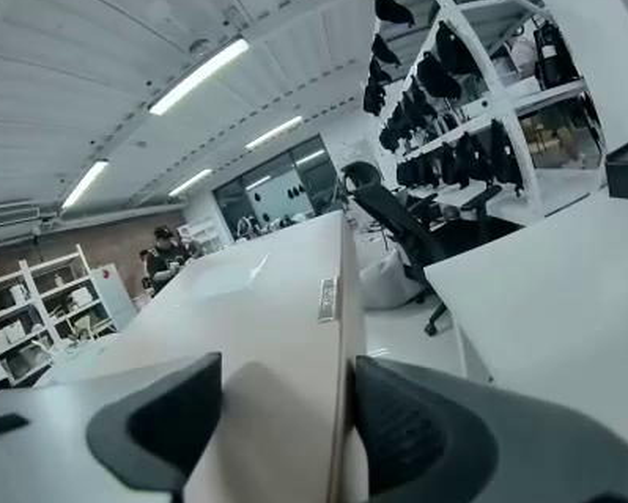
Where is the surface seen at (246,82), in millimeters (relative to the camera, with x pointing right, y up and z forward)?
(-911, 2410, 2818)

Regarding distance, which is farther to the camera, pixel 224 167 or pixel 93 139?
pixel 224 167

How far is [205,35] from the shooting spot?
65.19 inches

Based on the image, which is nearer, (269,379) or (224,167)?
(269,379)

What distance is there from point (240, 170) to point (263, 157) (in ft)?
1.982

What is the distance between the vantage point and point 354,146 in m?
4.929

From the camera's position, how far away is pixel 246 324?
122 mm

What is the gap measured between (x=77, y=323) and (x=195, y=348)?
4.184 m

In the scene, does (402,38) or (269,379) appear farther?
(402,38)

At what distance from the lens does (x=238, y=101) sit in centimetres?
321.1

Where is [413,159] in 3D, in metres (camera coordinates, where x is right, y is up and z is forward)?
(0.849, 0.767, 1.875)

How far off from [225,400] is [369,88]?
2.489 meters

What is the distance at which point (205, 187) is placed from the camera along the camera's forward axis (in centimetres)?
494.4

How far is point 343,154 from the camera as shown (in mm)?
4956

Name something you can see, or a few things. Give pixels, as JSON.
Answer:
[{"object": "flat beige panel", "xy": [265, 297]}, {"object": "office chair", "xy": [392, 227]}, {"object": "small label", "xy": [328, 297]}, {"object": "white tabletop", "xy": [627, 297]}]

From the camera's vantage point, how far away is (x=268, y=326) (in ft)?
0.391

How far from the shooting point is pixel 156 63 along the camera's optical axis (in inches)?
66.07

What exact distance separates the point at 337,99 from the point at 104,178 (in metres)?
4.929
